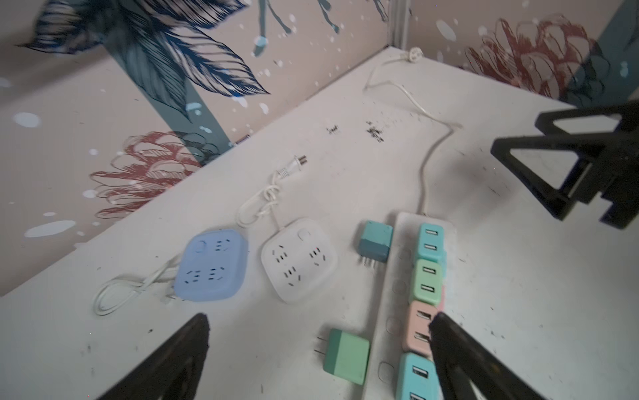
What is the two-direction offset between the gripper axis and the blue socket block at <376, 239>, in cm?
8.5cm to the right / 10.6cm down

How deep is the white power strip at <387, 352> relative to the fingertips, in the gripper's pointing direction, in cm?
Approximately 8.3cm

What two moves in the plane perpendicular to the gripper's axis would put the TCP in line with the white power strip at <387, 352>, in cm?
7.7cm to the right / 16.2cm down

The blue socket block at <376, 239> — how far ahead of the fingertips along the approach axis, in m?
Approximately 0.194m

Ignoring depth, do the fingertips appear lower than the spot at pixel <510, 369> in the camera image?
No

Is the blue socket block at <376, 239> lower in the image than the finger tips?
No

